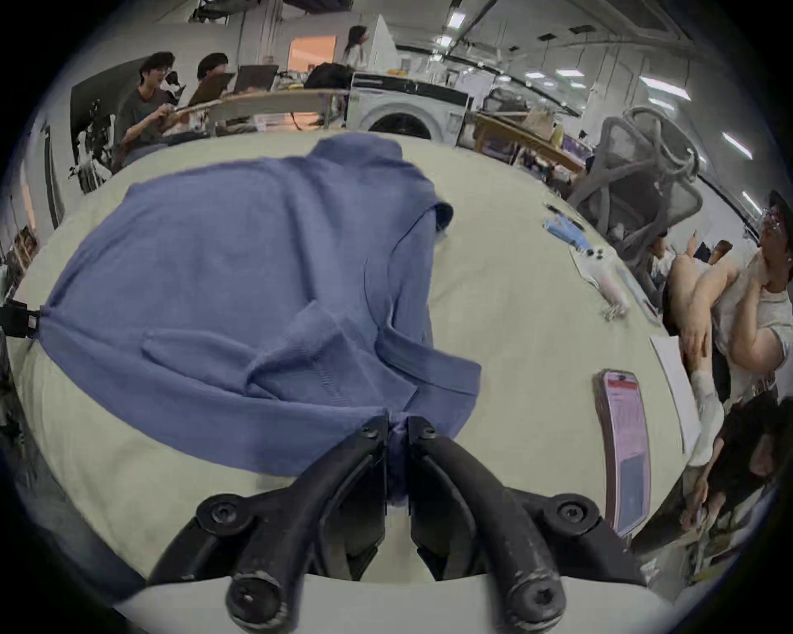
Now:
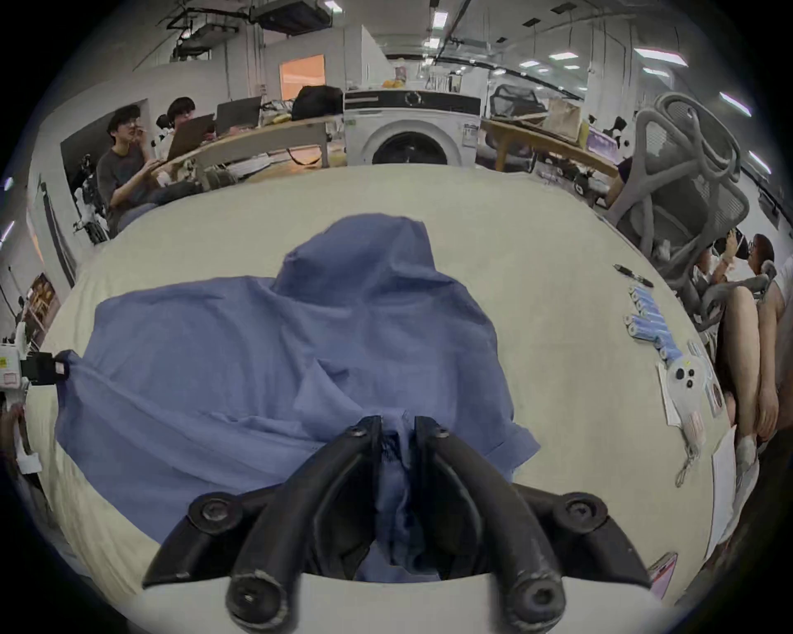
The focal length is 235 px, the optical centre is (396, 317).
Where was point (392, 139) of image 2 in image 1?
[387, 118]
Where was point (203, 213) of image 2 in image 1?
[226, 145]
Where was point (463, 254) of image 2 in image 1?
[424, 171]
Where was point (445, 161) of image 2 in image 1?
[429, 139]
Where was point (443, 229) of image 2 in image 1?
[413, 161]
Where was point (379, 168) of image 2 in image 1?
[373, 134]
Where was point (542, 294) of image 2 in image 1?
[473, 193]
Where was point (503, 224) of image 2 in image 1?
[458, 168]
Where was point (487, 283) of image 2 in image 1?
[435, 181]
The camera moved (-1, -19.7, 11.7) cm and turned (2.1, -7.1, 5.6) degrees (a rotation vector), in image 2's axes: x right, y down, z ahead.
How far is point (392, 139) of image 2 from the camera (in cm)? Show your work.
Match in image 1: (387, 118)
Lens distortion: too large to triangulate
Estimated depth ≈ 83.7 cm
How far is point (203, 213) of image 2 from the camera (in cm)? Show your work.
Match in image 1: (226, 145)
Lens distortion: too large to triangulate
Estimated depth ≈ 45.6 cm
